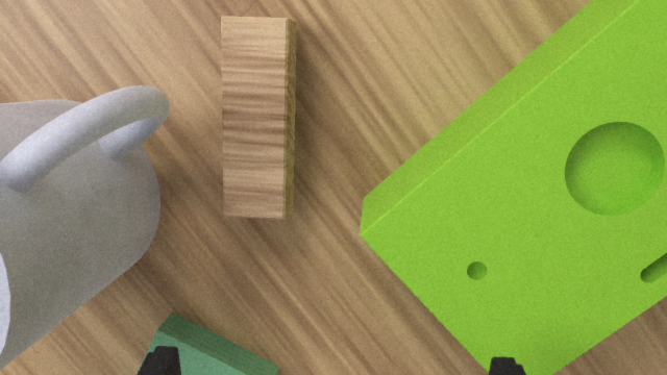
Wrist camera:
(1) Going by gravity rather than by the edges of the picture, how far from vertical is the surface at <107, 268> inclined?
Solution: Roughly 0°.
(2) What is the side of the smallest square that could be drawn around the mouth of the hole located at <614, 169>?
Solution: Roughly 1 inch.
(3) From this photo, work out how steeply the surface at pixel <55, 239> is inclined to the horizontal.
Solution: Roughly 90°.
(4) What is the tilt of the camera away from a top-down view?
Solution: Roughly 14°.
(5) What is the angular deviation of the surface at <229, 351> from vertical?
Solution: Roughly 0°.
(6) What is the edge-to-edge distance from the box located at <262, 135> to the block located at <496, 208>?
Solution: Roughly 1 inch.
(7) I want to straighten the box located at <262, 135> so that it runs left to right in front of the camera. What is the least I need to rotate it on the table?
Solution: Roughly 88°.
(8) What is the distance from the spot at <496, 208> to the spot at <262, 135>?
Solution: Roughly 3 inches.
